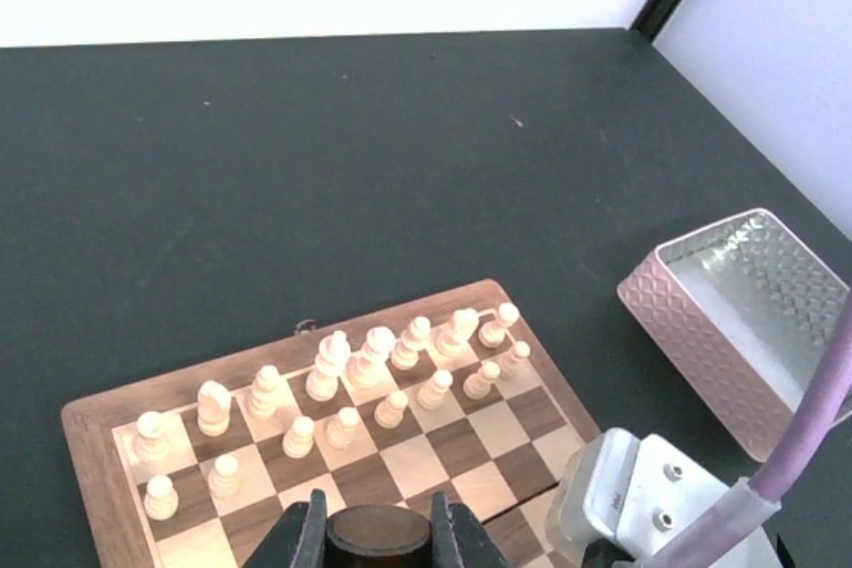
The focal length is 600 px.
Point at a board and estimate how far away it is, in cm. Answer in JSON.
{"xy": [494, 452], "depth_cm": 35.2}
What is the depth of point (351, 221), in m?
0.459
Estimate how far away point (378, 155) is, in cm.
51.1
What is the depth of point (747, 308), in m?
0.527
